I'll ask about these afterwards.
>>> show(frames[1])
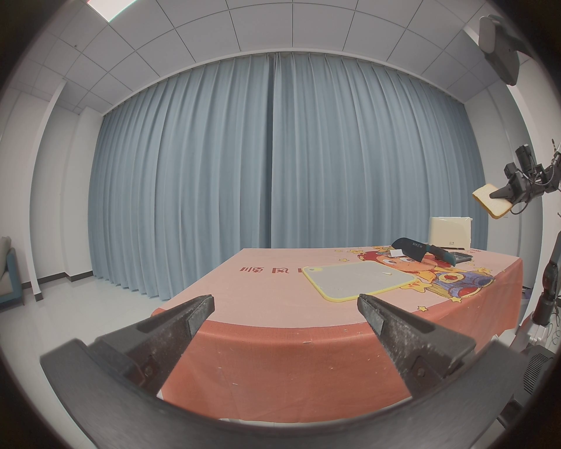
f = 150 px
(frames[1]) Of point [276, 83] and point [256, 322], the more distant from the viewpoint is point [276, 83].
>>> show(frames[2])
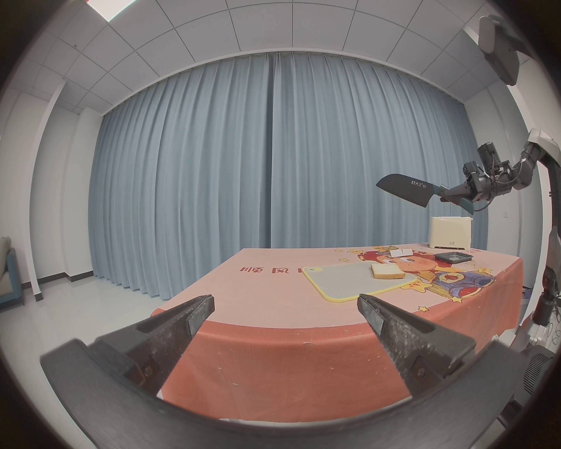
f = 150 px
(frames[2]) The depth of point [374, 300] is 0.078m.
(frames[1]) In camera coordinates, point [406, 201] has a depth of 1.161m.
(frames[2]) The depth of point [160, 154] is 1.269m.
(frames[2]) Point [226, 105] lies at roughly 1.189m from the camera.
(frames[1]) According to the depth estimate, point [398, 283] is 0.271m from the camera.
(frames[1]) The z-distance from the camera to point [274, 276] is 0.377m.
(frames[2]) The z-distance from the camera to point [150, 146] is 1.275m.
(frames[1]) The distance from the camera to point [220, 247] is 1.257m.
